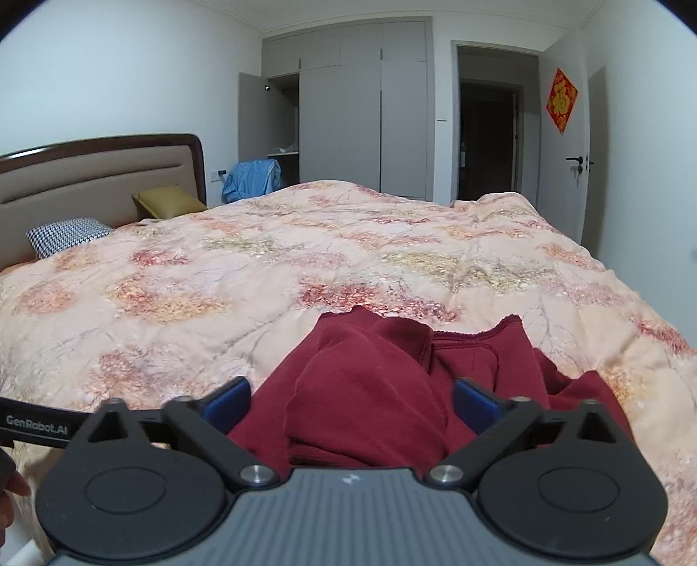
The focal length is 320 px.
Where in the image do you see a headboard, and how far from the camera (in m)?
[87, 174], 1.226 m

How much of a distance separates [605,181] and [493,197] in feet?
4.389

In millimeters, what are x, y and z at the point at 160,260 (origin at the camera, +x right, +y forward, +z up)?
(-444, 654, 101)

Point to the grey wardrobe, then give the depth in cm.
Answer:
(362, 109), 257.6 cm

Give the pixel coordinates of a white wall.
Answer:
(645, 131)

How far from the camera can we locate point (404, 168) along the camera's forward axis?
2691mm

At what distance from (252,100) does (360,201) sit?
84.64 inches

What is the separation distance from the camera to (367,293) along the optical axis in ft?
1.585

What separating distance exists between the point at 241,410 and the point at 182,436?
0.153 feet

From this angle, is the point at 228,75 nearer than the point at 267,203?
No

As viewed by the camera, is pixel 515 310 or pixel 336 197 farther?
pixel 336 197

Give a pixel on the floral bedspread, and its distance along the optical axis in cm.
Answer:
(262,279), 54.4 cm

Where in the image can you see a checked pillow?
(65, 235)

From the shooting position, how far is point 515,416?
0.257ft

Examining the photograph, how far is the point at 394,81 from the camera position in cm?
239.1

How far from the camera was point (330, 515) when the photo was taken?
4.8 centimetres

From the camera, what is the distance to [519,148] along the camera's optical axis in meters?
3.346

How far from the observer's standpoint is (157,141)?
167.7cm

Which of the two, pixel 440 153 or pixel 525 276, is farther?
pixel 440 153

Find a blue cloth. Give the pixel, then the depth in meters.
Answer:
(253,176), 2.611 meters

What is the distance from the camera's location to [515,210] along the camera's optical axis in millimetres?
1044

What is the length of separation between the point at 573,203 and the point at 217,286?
227.6 centimetres

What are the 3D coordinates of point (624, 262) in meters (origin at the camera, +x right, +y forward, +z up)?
(1.836, 1.589, 0.277)
